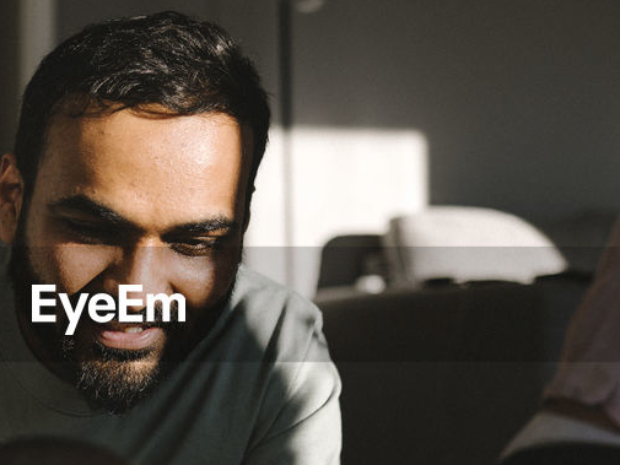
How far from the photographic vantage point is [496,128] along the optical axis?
347cm

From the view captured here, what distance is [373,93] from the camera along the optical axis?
329 centimetres

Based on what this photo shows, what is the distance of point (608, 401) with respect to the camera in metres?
1.25

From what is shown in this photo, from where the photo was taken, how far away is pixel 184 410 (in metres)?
0.56

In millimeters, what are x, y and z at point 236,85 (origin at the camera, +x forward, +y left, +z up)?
(504, 32, 63)

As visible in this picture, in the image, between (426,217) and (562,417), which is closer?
(562,417)

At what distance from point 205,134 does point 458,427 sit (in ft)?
3.20

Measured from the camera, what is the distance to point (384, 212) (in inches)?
128

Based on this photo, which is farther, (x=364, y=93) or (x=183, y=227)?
(x=364, y=93)

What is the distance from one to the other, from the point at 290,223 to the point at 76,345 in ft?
7.95

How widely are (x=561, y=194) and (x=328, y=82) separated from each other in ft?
2.73

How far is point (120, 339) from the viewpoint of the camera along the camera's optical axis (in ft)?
1.48

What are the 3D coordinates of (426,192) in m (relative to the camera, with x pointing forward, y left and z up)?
(3.34, -0.33, 0.11)

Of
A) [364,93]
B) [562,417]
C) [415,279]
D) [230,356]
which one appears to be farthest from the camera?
[364,93]

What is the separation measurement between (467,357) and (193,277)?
0.88 m

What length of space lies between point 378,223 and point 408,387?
6.94 ft

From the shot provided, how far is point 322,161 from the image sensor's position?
124 inches

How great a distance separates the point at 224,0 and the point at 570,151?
3.91 ft

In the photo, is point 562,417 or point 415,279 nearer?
point 562,417

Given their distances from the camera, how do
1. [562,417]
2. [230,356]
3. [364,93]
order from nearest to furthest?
[230,356], [562,417], [364,93]

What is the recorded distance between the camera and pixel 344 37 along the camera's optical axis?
3267 mm

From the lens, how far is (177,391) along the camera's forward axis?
55 centimetres

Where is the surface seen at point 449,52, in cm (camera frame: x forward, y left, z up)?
(342, -40, 52)
